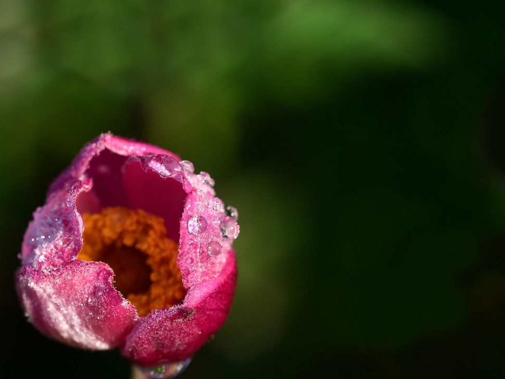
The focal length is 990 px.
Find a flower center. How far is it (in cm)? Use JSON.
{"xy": [135, 256], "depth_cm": 11.2}
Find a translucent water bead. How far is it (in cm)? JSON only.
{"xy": [165, 370], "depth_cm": 10.7}
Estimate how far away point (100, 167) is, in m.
0.112
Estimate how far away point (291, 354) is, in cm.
14.2
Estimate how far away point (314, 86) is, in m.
0.147
